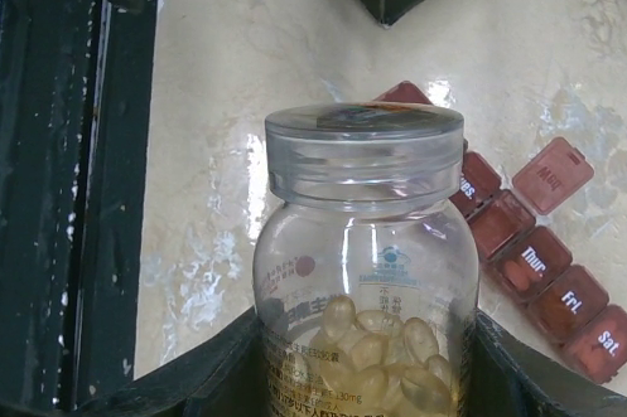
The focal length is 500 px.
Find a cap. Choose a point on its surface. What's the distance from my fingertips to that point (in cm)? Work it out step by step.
Where the fingertips would meet: at (368, 312), depth ≈ 14.9 cm
Cap: at (372, 155), depth ≈ 8.5 cm
Ahead = object depth − fingertip depth = 8.5 − 14.9 = -6.4 cm
Right of the fingertips ≈ 0.1 cm
Down from the fingertips ≈ -3.4 cm
Straight-line distance = √(ahead² + right² + down²) = √((-6.4)² + 0.1² + (-3.4)²) = 7.2 cm
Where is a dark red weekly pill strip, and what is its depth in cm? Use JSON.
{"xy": [524, 257], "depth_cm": 27.2}
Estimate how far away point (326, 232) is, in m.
0.095
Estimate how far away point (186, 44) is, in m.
0.326
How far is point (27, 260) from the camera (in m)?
0.293
